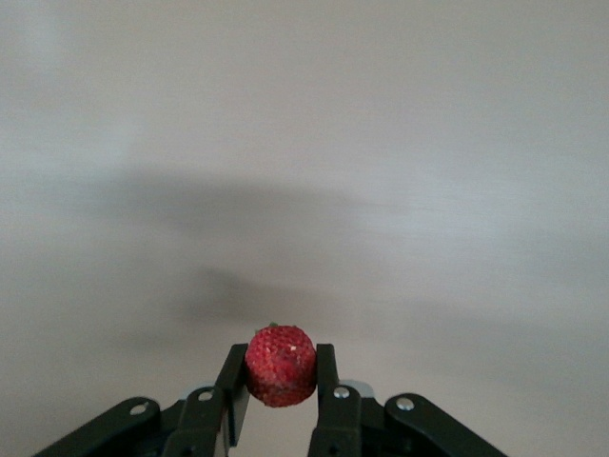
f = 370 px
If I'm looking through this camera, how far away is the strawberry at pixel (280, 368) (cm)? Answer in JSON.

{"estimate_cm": 14.0}

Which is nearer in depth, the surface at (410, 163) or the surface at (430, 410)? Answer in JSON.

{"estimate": "surface at (430, 410)"}

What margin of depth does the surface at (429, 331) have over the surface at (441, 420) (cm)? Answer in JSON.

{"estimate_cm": 16.6}

